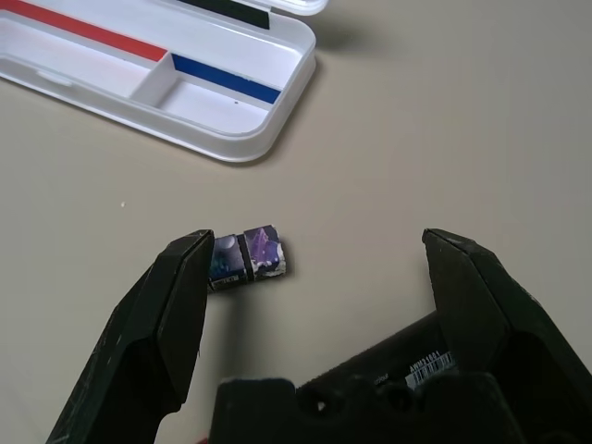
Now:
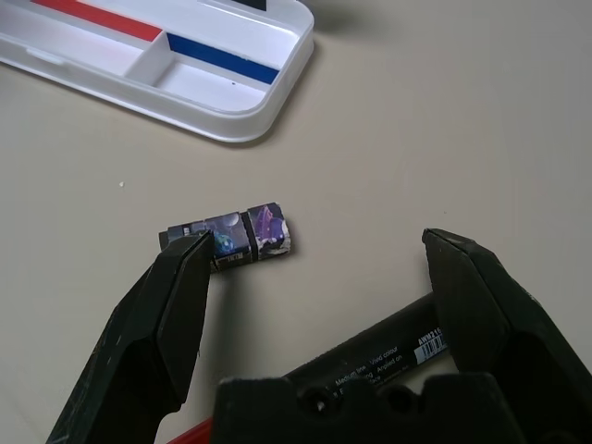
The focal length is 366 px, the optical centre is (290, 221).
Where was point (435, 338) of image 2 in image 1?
[427, 365]
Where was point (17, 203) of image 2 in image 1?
[24, 222]
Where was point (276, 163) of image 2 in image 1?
[275, 183]
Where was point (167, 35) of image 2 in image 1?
[172, 56]
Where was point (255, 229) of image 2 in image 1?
[251, 252]
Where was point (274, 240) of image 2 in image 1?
[269, 263]
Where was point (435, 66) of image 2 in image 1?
[437, 84]
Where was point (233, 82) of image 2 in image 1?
[236, 101]
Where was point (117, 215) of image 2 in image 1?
[119, 234]
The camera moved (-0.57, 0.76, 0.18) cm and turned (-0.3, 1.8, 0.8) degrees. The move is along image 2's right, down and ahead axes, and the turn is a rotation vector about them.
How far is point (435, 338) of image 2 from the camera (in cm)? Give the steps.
Match in image 1: (427, 365)
Lens distortion: small
Corrected for the turn = (427, 365) rotated by (0.3, -1.8, -0.8) degrees = (416, 359)
Shift in y = 359 - 338 = 21 px
Pixels from centre = 359 - 221 = 138 px
Depth = (focal length * move down - pixels from centre * move ahead) / shift = (366 * 0.76 - 138 * 0.18) / 21 = (278.16 - 24.84) / 21 = 253.32 / 21 = 12.1 cm
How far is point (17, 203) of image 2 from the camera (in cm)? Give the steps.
Match in image 1: (24, 222)
Lens distortion: small
Corrected for the turn = (24, 222) rotated by (0.3, -1.8, -0.8) degrees = (6, 224)
Shift in y = 224 - 203 = 21 px
Pixels from centre = 224 - 221 = 3 px
Depth = (focal length * move down - pixels from centre * move ahead) / shift = (366 * 0.76 - 3 * 0.18) / 21 = (278.16 - 0.54) / 21 = 277.62 / 21 = 13.2 cm
